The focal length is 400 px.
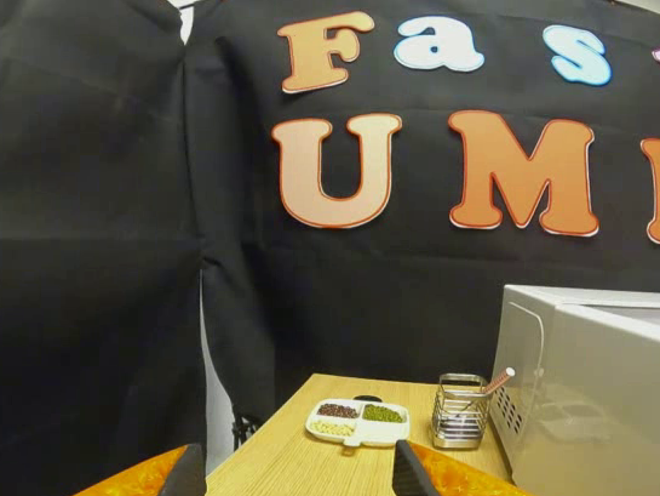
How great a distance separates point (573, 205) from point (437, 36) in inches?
24.17

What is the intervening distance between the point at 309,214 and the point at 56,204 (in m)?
0.583

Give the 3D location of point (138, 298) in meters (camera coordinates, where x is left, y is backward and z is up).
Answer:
(0.413, -0.759, -0.119)

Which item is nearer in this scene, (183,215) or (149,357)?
(149,357)

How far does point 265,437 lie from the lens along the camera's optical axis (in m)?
0.499

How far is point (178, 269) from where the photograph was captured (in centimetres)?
91.1

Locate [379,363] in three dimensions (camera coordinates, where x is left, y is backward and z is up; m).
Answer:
(-0.129, -0.929, -0.325)

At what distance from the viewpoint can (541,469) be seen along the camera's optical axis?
303 millimetres

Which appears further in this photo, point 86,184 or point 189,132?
point 189,132

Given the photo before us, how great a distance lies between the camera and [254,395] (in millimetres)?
1044

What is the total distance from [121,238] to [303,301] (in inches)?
18.79

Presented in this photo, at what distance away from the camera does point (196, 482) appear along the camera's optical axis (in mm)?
119

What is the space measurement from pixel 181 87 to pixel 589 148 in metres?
1.143

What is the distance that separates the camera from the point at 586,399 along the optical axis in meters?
0.269

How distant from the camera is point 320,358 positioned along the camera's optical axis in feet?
3.211

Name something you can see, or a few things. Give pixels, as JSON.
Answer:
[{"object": "wire holder", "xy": [460, 412]}, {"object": "white microwave", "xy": [632, 326]}]

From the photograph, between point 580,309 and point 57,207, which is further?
point 57,207

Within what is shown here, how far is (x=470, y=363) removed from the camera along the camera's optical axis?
2.829 ft
